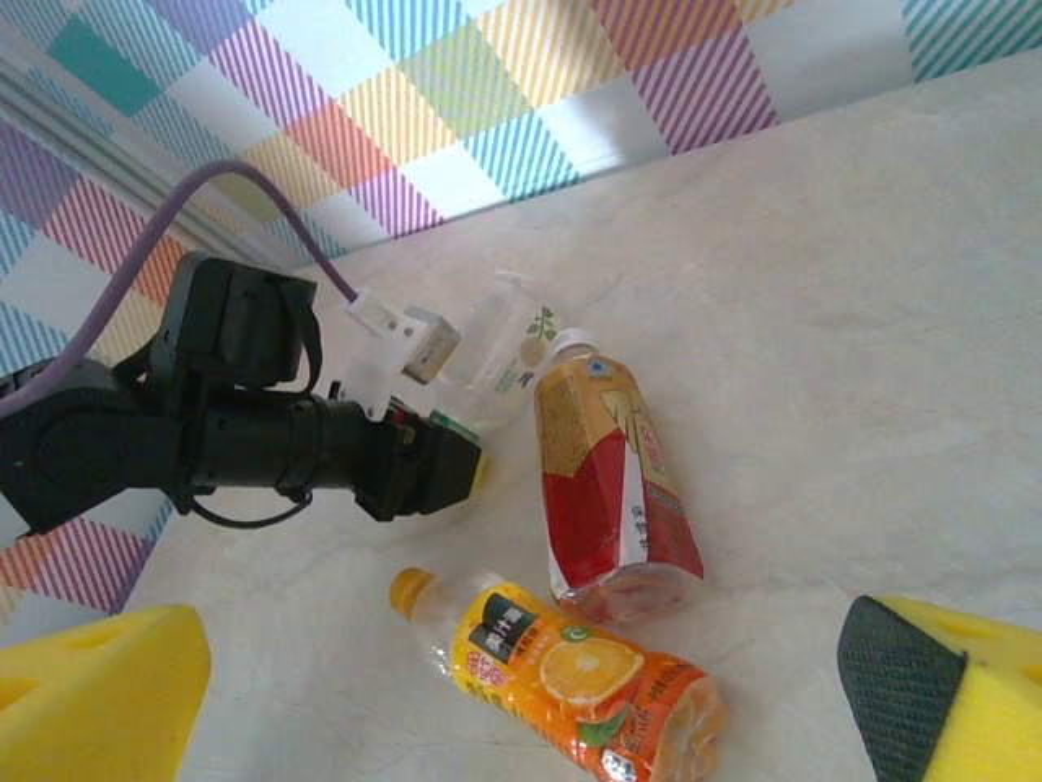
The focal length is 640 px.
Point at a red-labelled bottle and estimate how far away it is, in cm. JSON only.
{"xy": [624, 553], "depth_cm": 29.5}
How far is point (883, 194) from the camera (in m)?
0.39
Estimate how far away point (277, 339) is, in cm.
32.8
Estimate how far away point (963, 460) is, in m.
0.29
